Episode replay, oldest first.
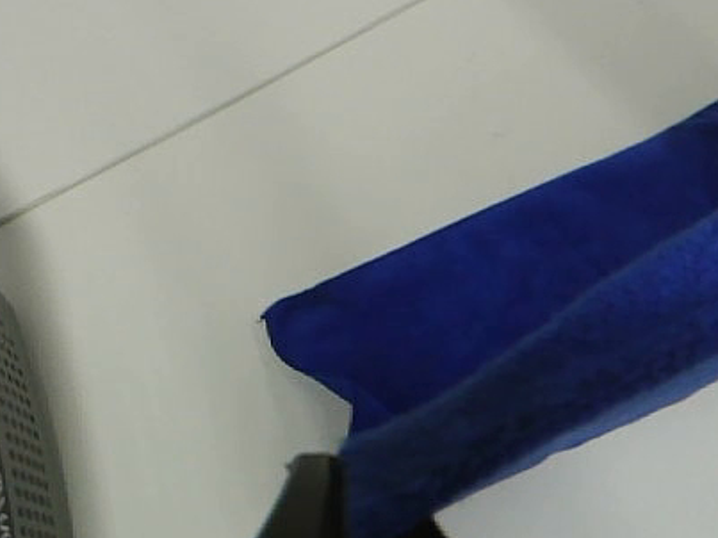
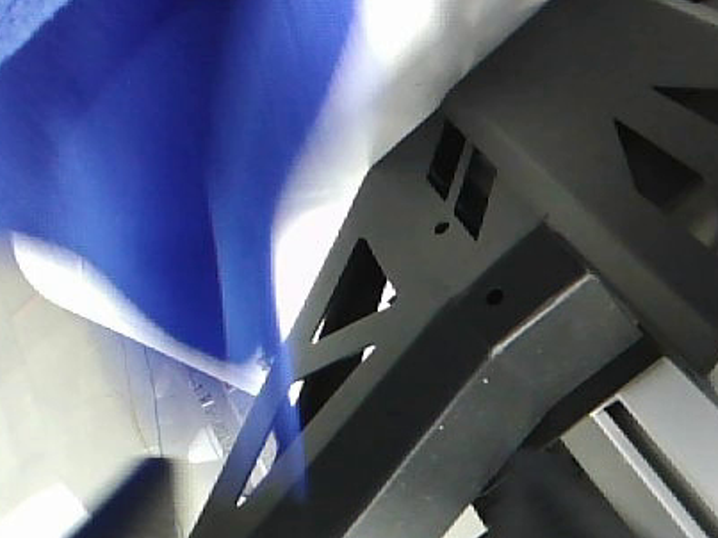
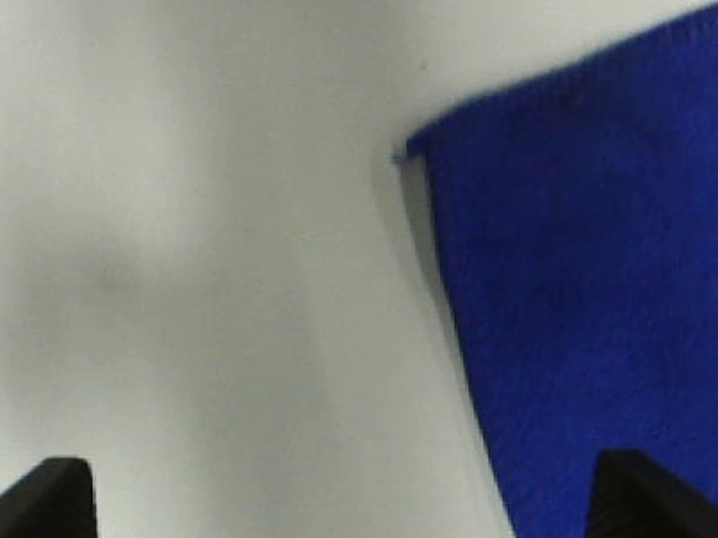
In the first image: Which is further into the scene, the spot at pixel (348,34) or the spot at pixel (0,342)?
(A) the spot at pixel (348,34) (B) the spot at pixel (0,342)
A
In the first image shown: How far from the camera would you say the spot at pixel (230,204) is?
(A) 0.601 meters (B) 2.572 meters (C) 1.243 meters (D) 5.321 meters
A
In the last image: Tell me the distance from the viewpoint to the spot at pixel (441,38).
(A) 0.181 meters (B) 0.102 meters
A
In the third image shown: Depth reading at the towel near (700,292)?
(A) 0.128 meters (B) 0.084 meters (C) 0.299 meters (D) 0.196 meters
D
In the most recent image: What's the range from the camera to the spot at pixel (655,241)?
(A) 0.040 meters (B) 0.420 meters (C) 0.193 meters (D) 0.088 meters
C
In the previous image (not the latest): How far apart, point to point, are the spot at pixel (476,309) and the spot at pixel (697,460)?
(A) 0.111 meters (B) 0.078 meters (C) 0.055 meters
A
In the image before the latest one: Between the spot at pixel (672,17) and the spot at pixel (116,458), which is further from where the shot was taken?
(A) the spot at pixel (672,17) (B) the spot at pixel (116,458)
B
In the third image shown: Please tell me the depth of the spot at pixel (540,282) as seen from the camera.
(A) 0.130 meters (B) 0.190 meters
B
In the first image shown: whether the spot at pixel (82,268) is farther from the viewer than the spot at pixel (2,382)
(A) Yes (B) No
A
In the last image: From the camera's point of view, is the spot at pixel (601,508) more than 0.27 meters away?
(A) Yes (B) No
B
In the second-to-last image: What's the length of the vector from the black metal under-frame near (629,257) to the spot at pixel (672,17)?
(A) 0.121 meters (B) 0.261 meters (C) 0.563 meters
A
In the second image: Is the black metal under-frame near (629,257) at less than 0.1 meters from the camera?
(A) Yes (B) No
B
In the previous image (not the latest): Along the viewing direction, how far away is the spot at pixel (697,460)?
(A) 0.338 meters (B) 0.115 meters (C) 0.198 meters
A
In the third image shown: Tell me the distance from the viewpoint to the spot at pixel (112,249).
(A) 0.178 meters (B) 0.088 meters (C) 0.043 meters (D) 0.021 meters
A
